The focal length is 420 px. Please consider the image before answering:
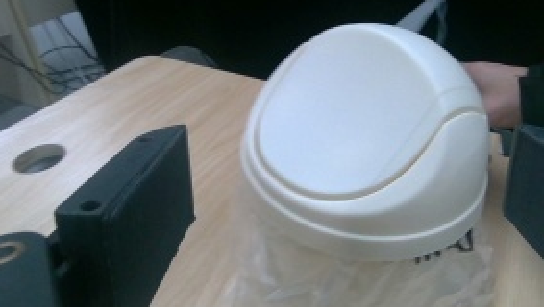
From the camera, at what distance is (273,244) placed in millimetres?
210

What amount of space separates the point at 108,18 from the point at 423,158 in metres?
1.424

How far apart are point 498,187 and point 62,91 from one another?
170.0 centimetres

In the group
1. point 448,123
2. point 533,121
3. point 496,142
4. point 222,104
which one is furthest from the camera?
point 222,104

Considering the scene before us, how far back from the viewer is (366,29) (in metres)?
0.198

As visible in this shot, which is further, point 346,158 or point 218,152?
point 218,152

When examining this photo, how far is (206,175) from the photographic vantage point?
0.424 meters

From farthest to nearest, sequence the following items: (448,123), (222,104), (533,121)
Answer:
(222,104)
(533,121)
(448,123)

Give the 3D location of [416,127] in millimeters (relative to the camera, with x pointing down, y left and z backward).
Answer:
(-11, -63, -178)

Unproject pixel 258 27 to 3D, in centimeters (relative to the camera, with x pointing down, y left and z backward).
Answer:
(-38.8, 4.0, -126.7)

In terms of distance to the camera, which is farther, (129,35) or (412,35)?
(129,35)

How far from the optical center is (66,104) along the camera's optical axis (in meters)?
0.545

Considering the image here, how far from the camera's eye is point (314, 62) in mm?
217

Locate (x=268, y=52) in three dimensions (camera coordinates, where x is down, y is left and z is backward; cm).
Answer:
(-31.8, 1.0, -130.2)

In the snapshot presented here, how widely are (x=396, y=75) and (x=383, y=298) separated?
0.359 ft

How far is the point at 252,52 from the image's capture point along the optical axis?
4.398 ft

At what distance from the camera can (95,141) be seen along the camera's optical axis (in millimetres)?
480

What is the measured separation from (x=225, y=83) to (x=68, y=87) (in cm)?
139.7

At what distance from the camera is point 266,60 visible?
132.6 cm

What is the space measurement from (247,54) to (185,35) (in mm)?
273

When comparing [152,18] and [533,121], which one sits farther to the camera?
[152,18]

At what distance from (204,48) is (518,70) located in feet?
4.141

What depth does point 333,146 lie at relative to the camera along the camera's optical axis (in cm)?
19.3
